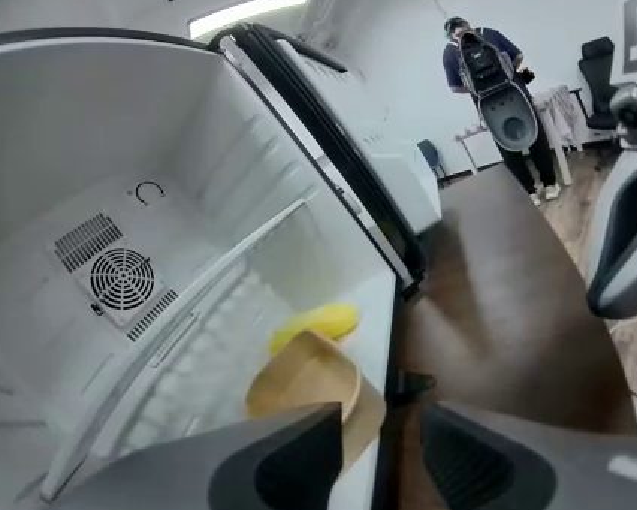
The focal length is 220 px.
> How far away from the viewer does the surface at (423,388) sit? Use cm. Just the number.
20
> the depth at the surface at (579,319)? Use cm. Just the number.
12
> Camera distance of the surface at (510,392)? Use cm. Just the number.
13
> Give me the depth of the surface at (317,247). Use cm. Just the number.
36
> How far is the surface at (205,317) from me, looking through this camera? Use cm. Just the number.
33
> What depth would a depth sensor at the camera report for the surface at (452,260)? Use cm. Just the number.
35
